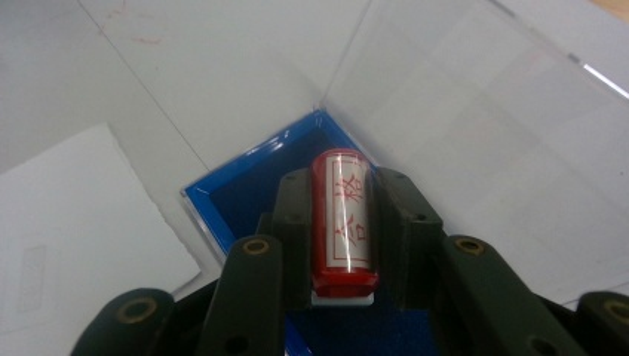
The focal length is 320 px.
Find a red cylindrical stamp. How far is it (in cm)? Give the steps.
Location: (343, 273)
Opposite edges: (340, 148), (346, 297)
Apparent size = sqrt((346 - 340)^2 + (297 - 148)^2) = 149 px
Physical size ≈ 4.3 cm
Distance = focal length * physical size / apparent size = 320 * 4.3 / 149 = 9.2 cm
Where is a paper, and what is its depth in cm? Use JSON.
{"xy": [91, 245], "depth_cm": 15.4}
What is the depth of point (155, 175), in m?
0.172
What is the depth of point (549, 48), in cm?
22.1
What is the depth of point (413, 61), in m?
0.209
